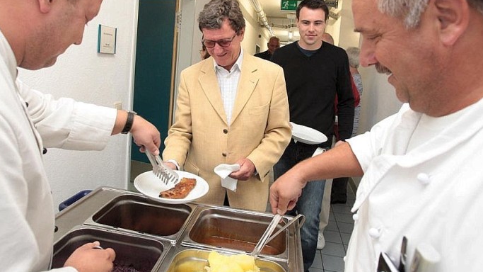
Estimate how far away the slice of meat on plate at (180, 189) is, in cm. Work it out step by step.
Opposite edges: (165, 198), (195, 178)
True span ≈ 16.4 cm
Span in pixels = √((195 - 165)² + (198 - 178)²) = 36 px
Focal length ≈ 300 px
Distance = focal length · true span / span in pixels = 300 · 16.4 / 36 = 136.7 cm
